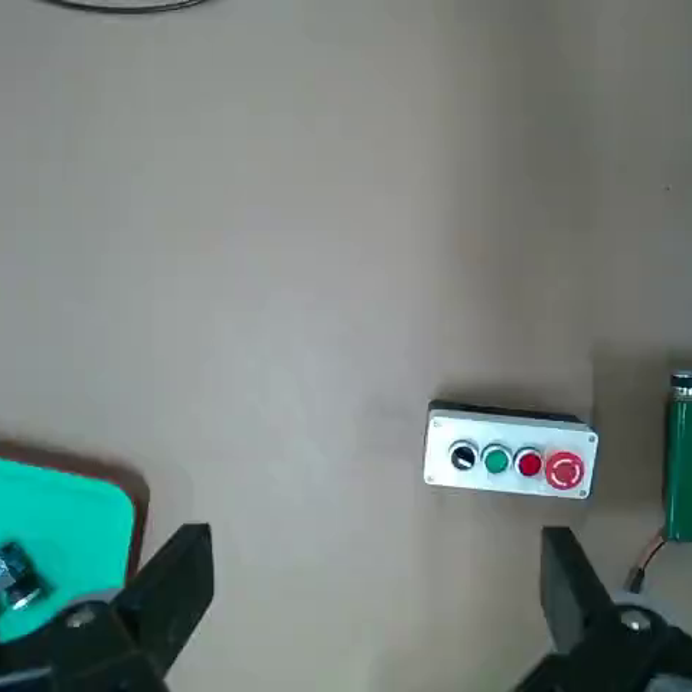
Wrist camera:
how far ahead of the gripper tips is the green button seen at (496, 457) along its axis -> approximately 388 millimetres
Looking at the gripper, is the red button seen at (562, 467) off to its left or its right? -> right
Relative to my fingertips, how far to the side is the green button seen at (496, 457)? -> right by 87 millimetres
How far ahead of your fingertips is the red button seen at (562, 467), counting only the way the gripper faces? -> approximately 381 millimetres
